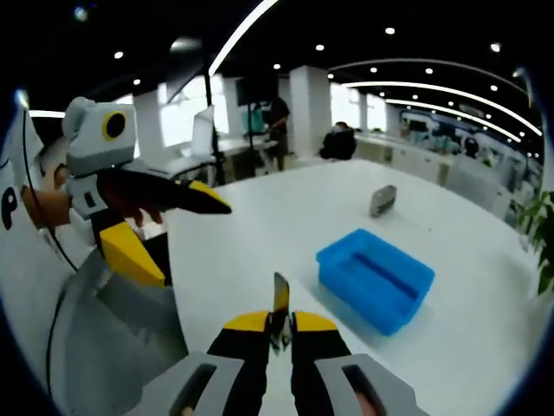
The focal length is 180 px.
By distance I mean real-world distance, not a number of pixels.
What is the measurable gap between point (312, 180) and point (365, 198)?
245 millimetres

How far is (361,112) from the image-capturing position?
4599 mm

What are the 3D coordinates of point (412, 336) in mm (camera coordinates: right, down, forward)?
(191, 165, 172)

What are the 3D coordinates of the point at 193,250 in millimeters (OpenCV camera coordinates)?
(-195, 65, 382)

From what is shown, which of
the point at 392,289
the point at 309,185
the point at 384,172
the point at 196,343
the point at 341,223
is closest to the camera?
the point at 196,343

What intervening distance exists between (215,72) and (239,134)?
1.78 m

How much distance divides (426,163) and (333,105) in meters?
3.47

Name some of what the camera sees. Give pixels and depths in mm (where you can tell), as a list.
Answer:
- tweezers (281, 295)
- white table (260, 235): 419 mm

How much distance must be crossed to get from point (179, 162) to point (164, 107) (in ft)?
11.94

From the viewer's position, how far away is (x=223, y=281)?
30.3 cm

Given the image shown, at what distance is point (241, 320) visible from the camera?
0.283ft

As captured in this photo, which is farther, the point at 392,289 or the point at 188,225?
the point at 188,225

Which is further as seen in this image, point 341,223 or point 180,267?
point 341,223

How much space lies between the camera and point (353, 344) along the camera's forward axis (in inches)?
7.39

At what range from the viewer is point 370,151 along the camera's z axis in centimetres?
301.7

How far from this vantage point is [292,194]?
2.022 feet

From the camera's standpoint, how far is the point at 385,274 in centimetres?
28.0

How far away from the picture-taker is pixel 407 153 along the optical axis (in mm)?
1968
